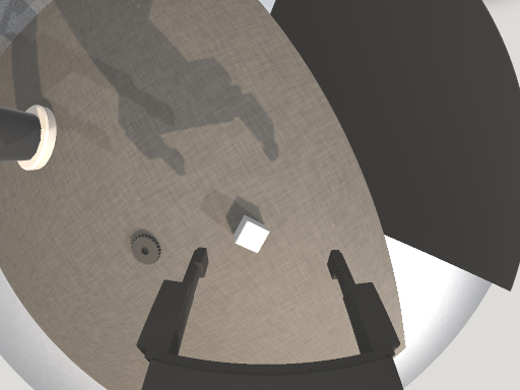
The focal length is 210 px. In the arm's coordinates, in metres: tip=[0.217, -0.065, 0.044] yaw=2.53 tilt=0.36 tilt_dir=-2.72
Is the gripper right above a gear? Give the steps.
Gear: pixel (147, 244)
Going straight down, the gripper lands at: (255, 233)
Gap right in the image ≈ -0.122 m
Gap up in the image ≈ -0.019 m
Image right, in the arm's axes = (cos(yaw), sin(yaw)) = (cos(2.53), sin(2.53)) = (-0.819, 0.574)
Image up, in the arm's axes = (-sin(yaw), cos(yaw)) = (-0.574, -0.819)
Move = gap right · image right + gap up · image up = -0.122 · (-0.819, 0.574) + (-0.019) · (-0.574, -0.819) = (0.111, -0.054) m
New position = tip + move = (0.217, -0.065) + (0.111, -0.054) = (0.328, -0.119) m
Length of the move = √(0.111² + (-0.054)²) = 0.123 m
Lined up (within 0.02 m)? 0.123 ≥ 0.02, so no
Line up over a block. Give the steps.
Block: pixel (251, 234)
Going straight down, the gripper lands at: (255, 233)
Gap right in the image ≈ -0.005 m
Gap up in the image ≈ 0.000 m
Image right, in the arm's axes = (cos(yaw), sin(yaw)) = (cos(2.53), sin(2.53)) = (-0.819, 0.574)
Image up, in the arm's axes = (-sin(yaw), cos(yaw)) = (-0.574, -0.819)
Move = gap right · image right + gap up · image up = -0.005 · (-0.819, 0.574) + 0.000 · (-0.574, -0.819) = (0.004, -0.003) m
New position = tip + move = (0.217, -0.065) + (0.004, -0.003) = (0.221, -0.068) m
Length of the move = √(0.004² + (-0.003)²) = 0.005 m
Lined up before moving (within 0.02 m)? 0.005 < 0.02, so yes
